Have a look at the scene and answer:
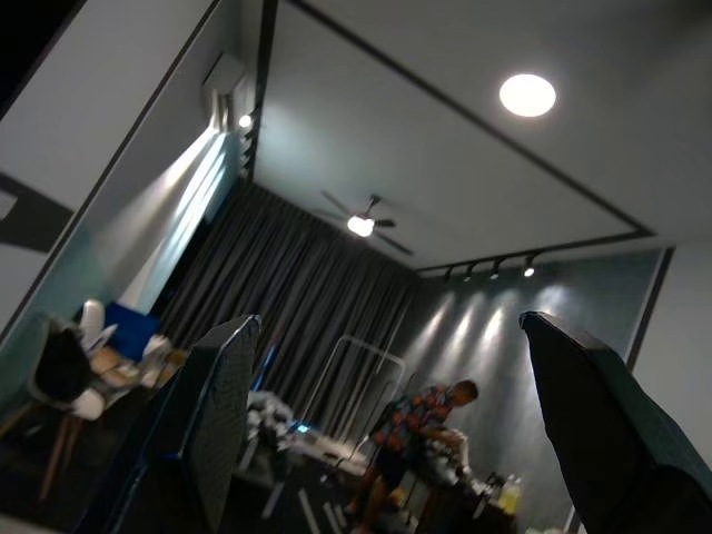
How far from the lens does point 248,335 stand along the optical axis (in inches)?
3.97

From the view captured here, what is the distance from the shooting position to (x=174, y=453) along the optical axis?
65 millimetres

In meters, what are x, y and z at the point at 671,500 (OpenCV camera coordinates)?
(0.045, 0.034, 0.064)

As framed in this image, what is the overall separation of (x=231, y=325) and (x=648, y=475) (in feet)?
0.260

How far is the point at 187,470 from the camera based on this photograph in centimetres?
6.6

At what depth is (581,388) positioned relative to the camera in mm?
83

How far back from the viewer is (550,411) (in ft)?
0.311

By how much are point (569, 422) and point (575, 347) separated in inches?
0.59

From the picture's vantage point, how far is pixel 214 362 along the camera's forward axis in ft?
0.265

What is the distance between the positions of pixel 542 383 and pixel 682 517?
37 mm

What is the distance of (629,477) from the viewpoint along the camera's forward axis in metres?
0.070

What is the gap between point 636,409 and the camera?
2.82 inches

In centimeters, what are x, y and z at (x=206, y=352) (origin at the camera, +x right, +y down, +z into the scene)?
(-2.9, 1.7, 8.3)

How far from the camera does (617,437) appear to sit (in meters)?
0.072

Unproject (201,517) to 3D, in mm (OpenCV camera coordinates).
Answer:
(-26, 42, 73)

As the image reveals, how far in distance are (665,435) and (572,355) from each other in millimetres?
21
